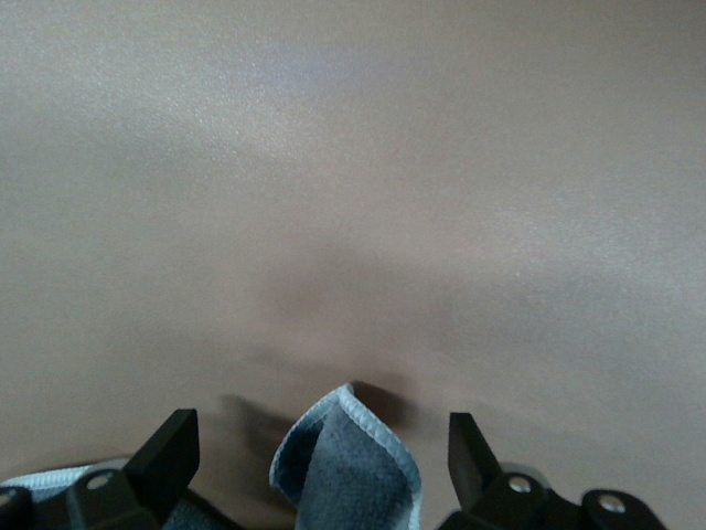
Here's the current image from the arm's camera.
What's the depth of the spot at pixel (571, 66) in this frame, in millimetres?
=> 150 mm
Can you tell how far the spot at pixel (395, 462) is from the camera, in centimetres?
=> 13.0 cm
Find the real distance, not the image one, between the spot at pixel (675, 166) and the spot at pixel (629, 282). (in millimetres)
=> 45 mm
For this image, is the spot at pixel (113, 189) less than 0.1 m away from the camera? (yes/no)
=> no
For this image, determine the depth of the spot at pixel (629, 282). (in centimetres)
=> 16.0 cm
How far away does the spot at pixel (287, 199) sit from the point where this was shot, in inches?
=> 6.2 in
